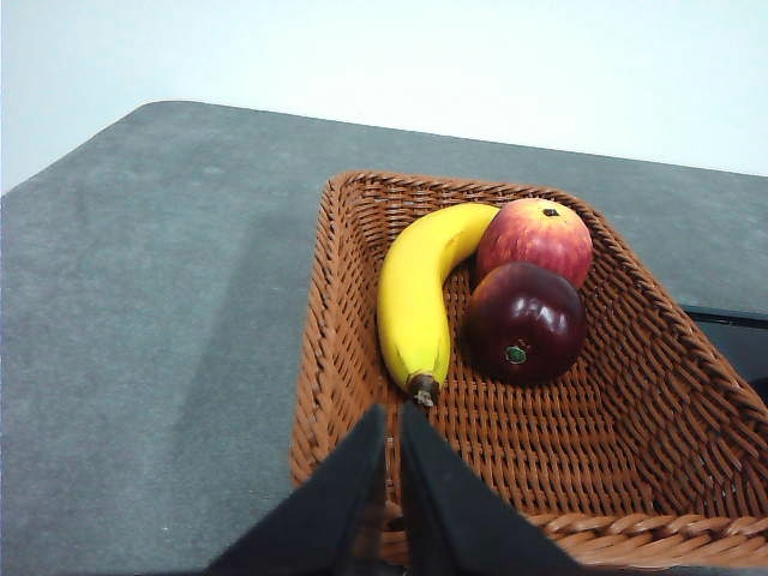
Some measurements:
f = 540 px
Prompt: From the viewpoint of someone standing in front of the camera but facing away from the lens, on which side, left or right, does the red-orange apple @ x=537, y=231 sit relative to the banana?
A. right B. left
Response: A

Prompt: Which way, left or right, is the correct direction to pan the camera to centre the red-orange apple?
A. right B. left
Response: A

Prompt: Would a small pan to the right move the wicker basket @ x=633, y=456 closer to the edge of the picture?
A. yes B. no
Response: B

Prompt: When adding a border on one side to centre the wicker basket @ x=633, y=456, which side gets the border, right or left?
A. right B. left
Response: A

